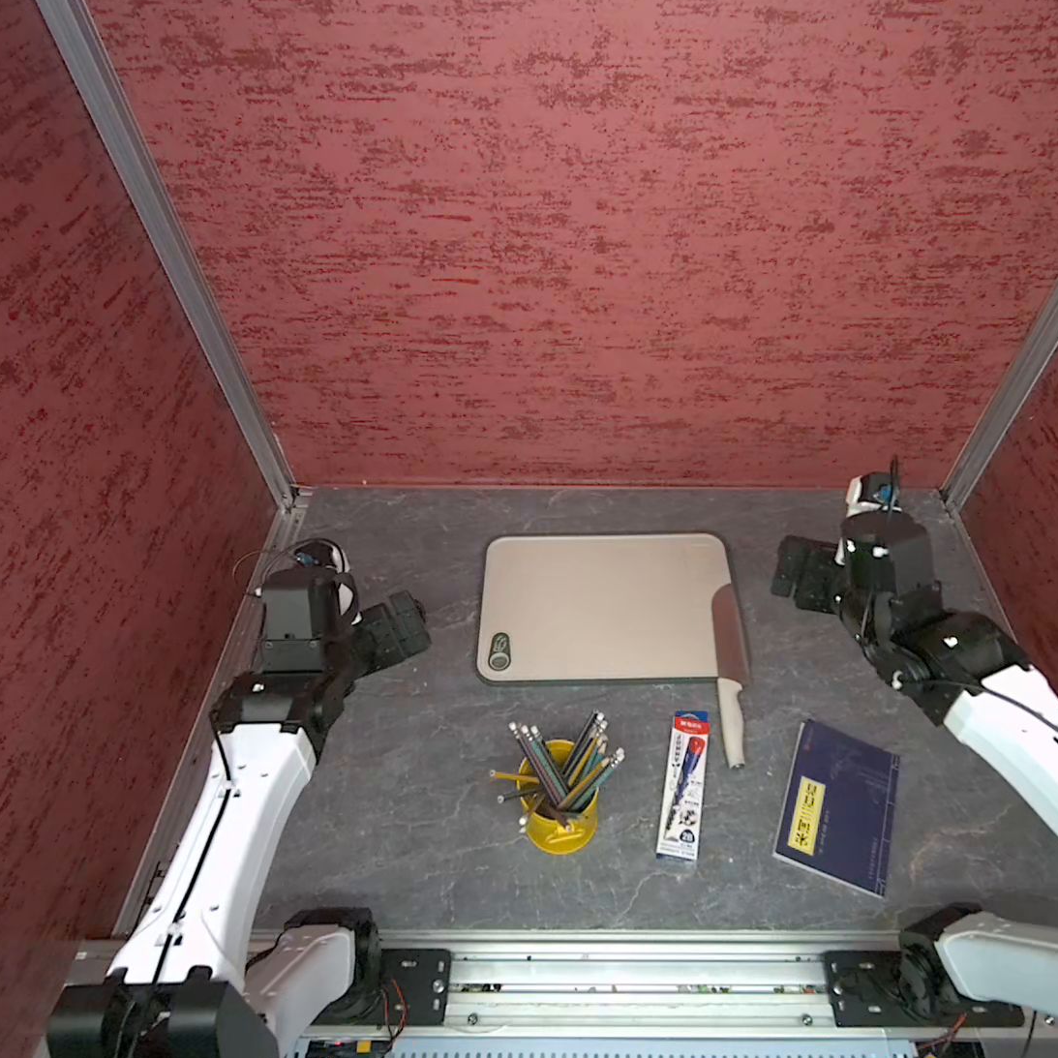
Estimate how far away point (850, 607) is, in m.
0.63
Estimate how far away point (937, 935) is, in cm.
65.6
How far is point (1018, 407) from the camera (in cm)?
109.6
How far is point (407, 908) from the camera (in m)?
0.81
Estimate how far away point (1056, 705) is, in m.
0.50
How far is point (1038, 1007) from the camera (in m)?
0.55
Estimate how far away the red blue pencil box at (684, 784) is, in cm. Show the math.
Actual span ≈ 19.2 cm
Edge pixels: (675, 859), (692, 710)
Span in pixels = sqrt((692 - 675)^2 + (859 - 710)^2) = 150 px
Focal length ≈ 700 px
Distance from the camera = focal length * actual span / span in pixels = 700 * 19.2 / 150 = 89.6 cm
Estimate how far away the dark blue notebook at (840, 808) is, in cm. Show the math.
Actual span ≈ 14.1 cm
Edge pixels: (784, 797), (895, 820)
Span in pixels = sqrt((895 - 784)^2 + (820 - 797)^2) = 113 px
Distance from the camera = focal length * actual span / span in pixels = 700 * 14.1 / 113 = 87.3 cm
